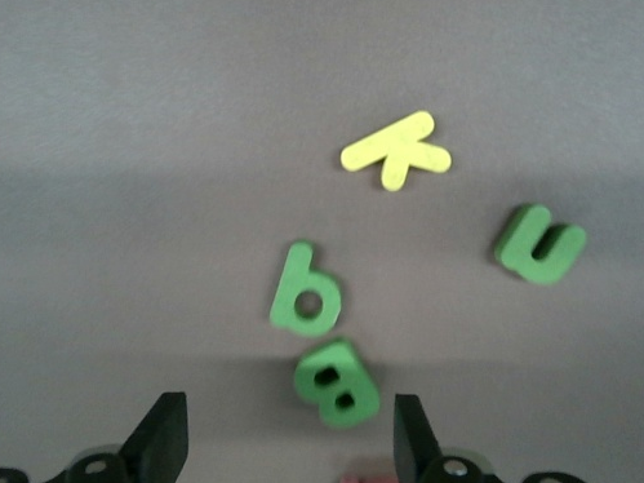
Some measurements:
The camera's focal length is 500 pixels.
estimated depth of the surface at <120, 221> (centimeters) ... 19
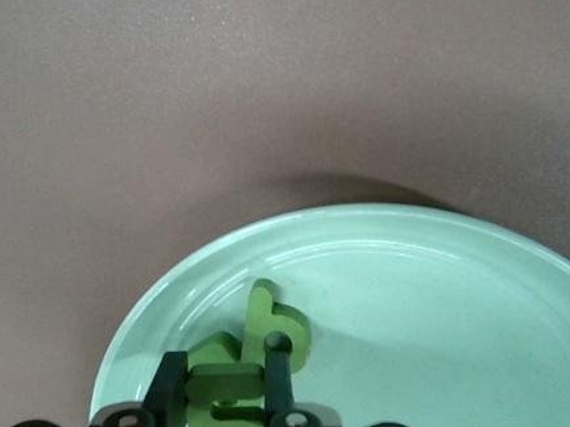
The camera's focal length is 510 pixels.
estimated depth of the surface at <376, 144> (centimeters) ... 17
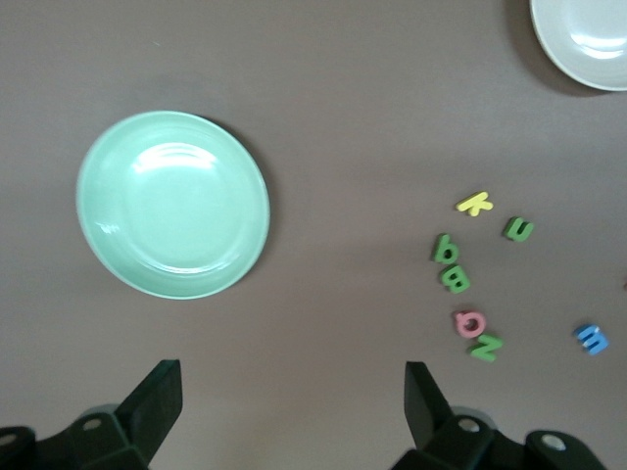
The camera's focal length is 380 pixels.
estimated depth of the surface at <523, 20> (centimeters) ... 38
